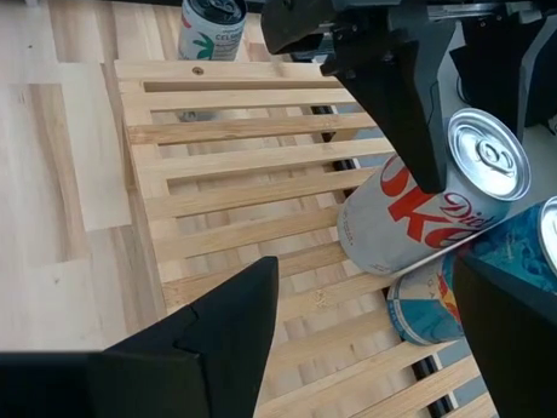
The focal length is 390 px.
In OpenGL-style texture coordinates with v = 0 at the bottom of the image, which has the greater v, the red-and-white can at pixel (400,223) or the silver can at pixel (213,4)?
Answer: the silver can
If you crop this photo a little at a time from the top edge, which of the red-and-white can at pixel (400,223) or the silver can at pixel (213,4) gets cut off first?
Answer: the silver can
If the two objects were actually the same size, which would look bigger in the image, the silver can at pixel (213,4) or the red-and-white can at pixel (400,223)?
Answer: the red-and-white can
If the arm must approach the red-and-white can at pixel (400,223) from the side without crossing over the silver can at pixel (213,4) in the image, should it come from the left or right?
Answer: right
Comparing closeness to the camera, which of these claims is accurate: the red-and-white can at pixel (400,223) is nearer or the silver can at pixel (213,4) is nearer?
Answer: the red-and-white can is nearer
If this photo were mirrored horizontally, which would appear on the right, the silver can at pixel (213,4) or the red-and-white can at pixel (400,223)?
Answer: the silver can
